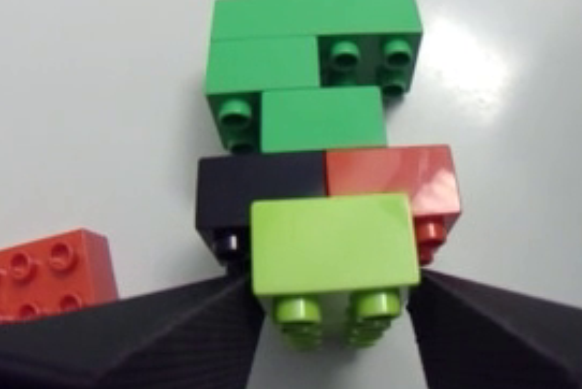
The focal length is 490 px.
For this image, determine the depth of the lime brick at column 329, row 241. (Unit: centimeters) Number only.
9
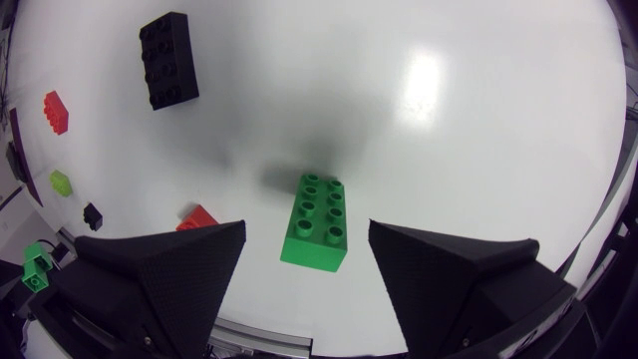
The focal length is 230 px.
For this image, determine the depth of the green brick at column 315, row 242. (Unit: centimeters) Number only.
10
